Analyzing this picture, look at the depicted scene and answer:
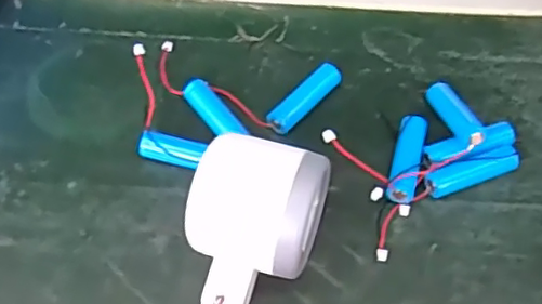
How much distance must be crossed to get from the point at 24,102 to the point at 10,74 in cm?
2.4

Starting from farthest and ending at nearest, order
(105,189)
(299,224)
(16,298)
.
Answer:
1. (105,189)
2. (16,298)
3. (299,224)

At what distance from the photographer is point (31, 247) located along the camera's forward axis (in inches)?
12.84

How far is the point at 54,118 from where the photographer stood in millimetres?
367

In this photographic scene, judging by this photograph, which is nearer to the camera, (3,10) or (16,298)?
(16,298)

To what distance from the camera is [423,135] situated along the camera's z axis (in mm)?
348

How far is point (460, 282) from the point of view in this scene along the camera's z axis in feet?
1.029

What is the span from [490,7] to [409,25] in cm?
6.0

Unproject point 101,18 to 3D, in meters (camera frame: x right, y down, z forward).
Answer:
(-0.106, -0.083, 0.405)

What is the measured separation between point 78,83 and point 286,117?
0.407ft

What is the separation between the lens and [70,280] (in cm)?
31.6

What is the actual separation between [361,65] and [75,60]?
172mm

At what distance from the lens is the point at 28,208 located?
33.6 centimetres

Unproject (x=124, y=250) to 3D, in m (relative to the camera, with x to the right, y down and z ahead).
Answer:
(-0.072, 0.049, 0.325)

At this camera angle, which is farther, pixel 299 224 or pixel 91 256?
pixel 91 256

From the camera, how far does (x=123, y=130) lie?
14.26 inches

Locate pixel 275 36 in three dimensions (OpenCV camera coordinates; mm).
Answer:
(3, -72, 400)

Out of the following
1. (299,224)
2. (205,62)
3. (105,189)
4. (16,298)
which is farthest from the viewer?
(205,62)

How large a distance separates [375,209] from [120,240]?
0.131 meters

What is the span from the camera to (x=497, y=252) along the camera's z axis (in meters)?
0.323

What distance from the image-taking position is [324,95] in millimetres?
369

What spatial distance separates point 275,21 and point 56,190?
167mm

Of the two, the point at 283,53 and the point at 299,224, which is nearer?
the point at 299,224
